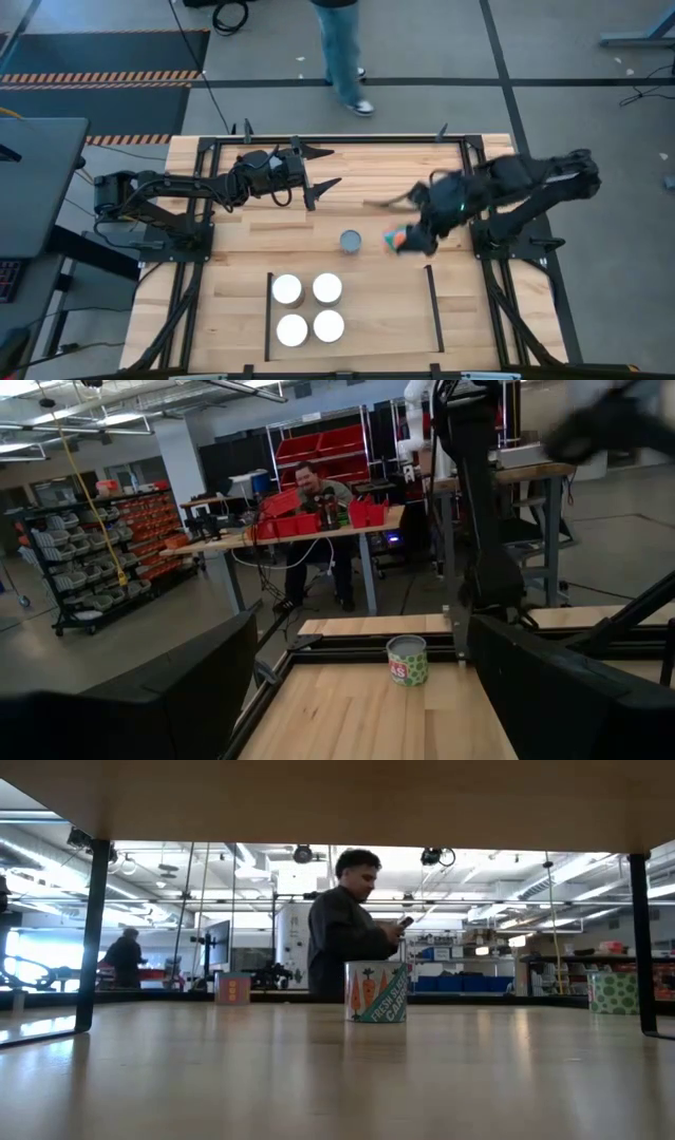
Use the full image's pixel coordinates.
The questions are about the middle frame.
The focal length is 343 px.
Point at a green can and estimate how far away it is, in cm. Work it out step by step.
Pixel: (407, 660)
Edges: (407, 635), (407, 685)
Span in the image = 685 - 635 = 50 px
Real span ≈ 8.3 cm
Distance = focal length × real span / span in the image = 343 × 8.3 / 50 = 56.9 cm
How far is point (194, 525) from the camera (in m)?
2.576
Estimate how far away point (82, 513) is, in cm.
342.3
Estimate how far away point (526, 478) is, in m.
1.801
